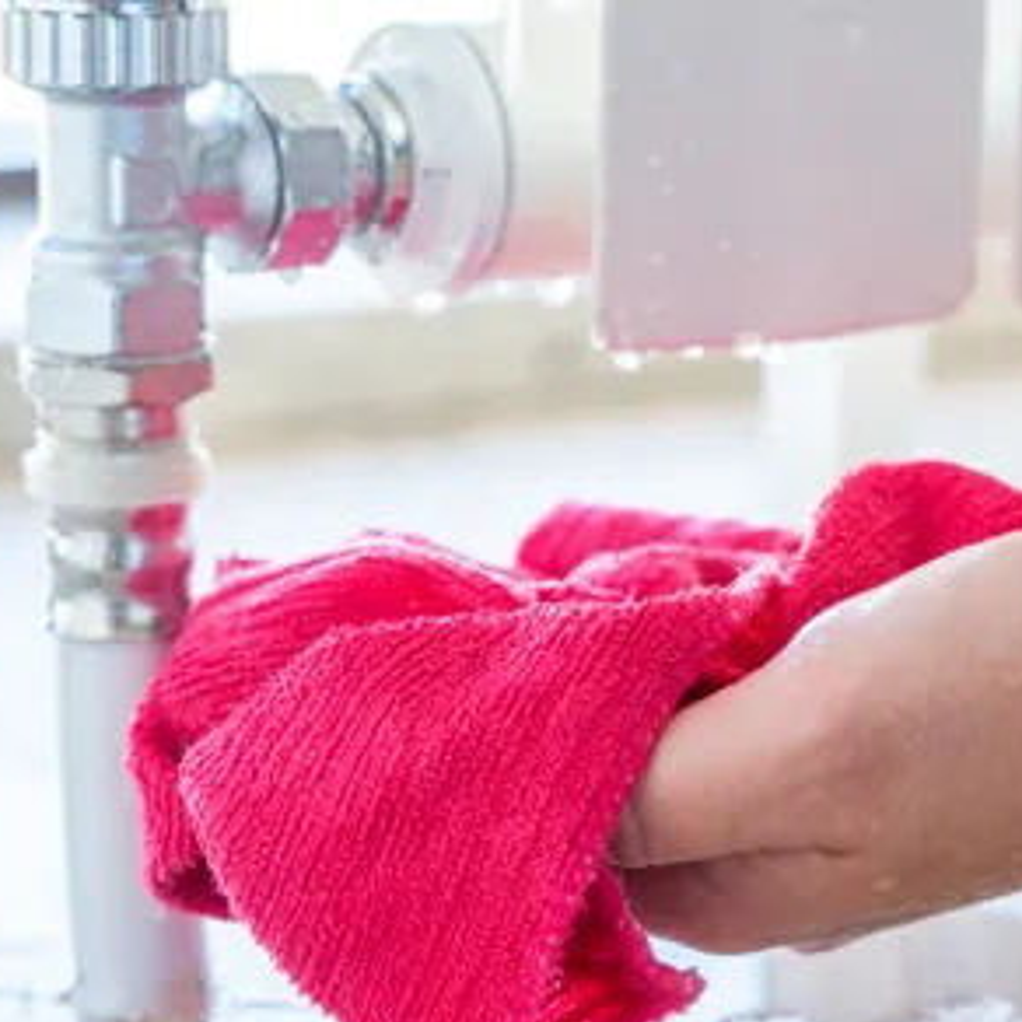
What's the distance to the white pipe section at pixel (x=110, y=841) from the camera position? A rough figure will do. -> about 80 cm
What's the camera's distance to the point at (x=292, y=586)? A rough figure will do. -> about 75 cm
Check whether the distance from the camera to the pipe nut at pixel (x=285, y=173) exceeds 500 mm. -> yep
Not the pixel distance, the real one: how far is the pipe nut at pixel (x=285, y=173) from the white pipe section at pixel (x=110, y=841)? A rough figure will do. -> about 12 cm
